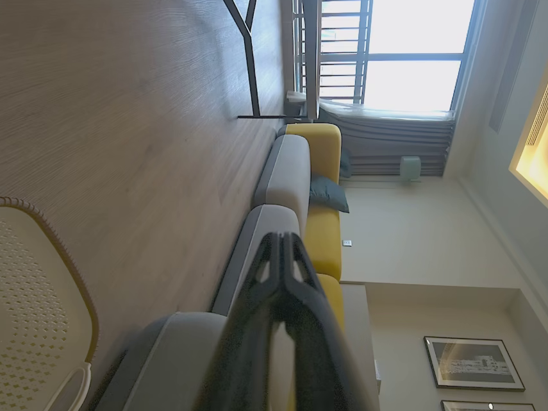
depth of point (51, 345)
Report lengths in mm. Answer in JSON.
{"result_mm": 487}
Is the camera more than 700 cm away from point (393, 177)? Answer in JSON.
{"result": false}
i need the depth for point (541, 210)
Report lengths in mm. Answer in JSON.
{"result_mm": 2376}
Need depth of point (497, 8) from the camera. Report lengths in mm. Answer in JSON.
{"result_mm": 2687}
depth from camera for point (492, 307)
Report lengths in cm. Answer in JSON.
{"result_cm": 249.3}
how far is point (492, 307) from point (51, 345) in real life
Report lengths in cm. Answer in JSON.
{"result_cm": 301.8}
